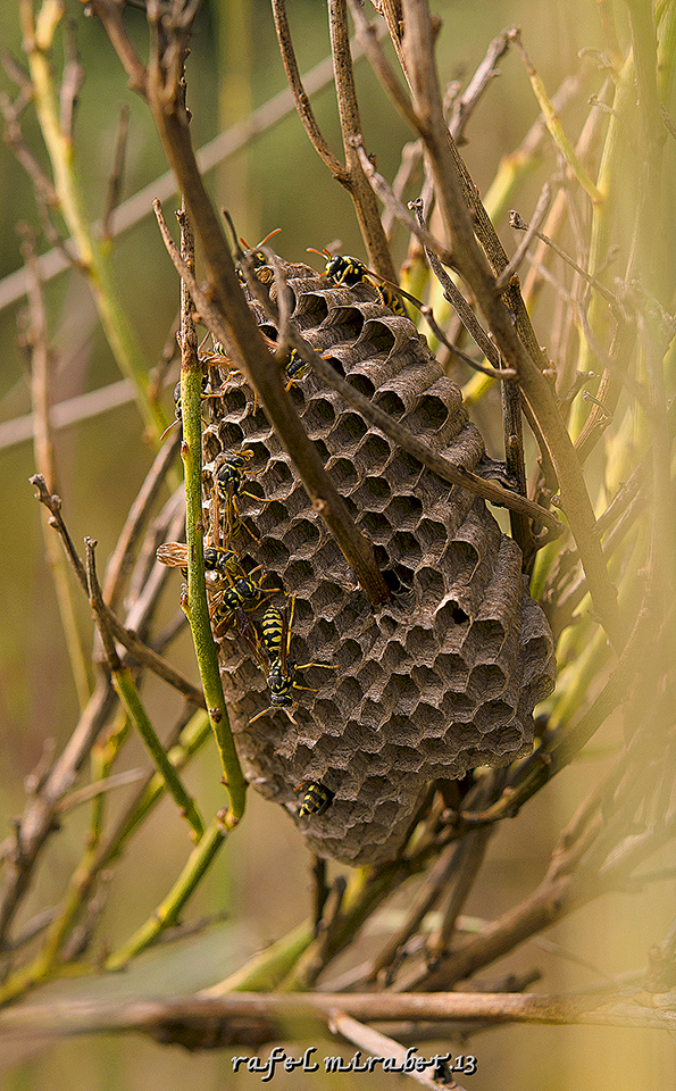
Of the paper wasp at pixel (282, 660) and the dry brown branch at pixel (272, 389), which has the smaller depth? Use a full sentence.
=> Of the paper wasp at pixel (282, 660) and the dry brown branch at pixel (272, 389), the shallower in depth is the dry brown branch.
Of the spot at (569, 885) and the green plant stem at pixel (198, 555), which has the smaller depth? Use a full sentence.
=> Of the spot at (569, 885) and the green plant stem at pixel (198, 555), the shallower in depth is the green plant stem at pixel (198, 555).
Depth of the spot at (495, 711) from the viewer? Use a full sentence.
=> The estimated depth of the spot at (495, 711) from the camera is 13.8 cm.
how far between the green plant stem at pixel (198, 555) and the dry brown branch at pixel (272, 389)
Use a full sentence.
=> Taking depth into account, the green plant stem at pixel (198, 555) and the dry brown branch at pixel (272, 389) are 2.7 cm apart.
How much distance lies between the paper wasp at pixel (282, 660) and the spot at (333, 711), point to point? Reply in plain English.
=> Straight-line distance, the paper wasp at pixel (282, 660) to the spot at (333, 711): 1.2 cm.
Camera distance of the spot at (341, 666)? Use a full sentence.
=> The spot at (341, 666) lies at roughly 14.1 cm from the camera.
